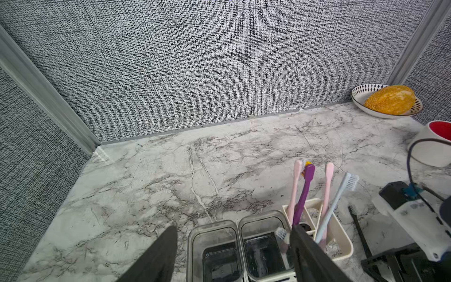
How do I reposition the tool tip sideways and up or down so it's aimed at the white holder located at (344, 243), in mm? Right by 161 mm; down by 130 mm
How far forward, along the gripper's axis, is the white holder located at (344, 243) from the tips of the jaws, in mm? 76 mm
